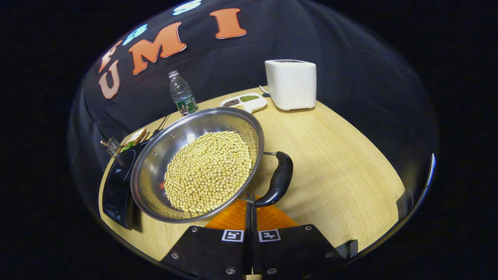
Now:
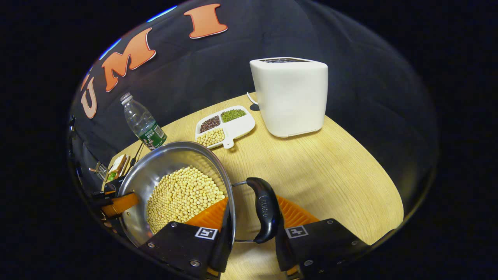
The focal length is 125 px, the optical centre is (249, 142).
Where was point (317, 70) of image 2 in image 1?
[311, 67]
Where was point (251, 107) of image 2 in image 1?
[263, 95]
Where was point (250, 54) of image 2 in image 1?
[263, 56]
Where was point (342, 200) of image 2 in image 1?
[329, 146]
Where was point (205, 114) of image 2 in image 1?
[225, 98]
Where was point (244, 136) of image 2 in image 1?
[259, 110]
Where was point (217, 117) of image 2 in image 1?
[236, 99]
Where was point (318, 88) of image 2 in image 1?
[310, 79]
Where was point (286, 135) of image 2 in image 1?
[288, 108]
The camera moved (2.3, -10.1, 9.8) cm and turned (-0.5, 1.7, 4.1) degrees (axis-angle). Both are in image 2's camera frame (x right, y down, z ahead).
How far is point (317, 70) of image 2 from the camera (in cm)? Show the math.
Same point in image 1: (311, 67)
Lens distortion: too large to triangulate
Depth ≈ 14.2 cm
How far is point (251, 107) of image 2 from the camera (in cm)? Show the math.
Same point in image 1: (263, 95)
Lens distortion: too large to triangulate
Depth ≈ 38.6 cm
